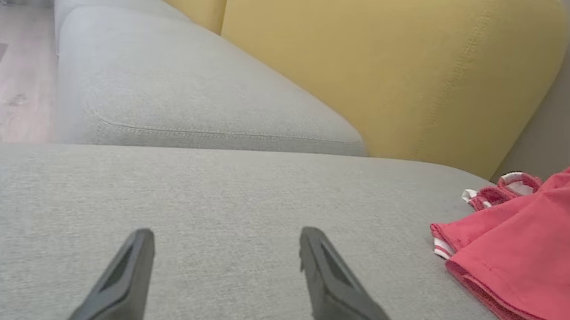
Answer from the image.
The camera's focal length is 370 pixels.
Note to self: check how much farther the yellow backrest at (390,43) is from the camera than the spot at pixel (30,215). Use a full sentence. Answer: The front-to-back separation from the spot at pixel (30,215) back to the yellow backrest at (390,43) is 60.1 cm.
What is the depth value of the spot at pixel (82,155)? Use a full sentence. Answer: The range from the camera to the spot at pixel (82,155) is 32.2 cm.
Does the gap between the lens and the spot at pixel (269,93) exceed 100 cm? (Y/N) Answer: N.
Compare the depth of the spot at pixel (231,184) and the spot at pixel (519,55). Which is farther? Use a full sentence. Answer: Checking the spot at pixel (231,184) against the spot at pixel (519,55), the farther from the camera turns out to be the spot at pixel (519,55).
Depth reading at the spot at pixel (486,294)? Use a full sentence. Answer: The camera is separated from the spot at pixel (486,294) by 28.4 cm.
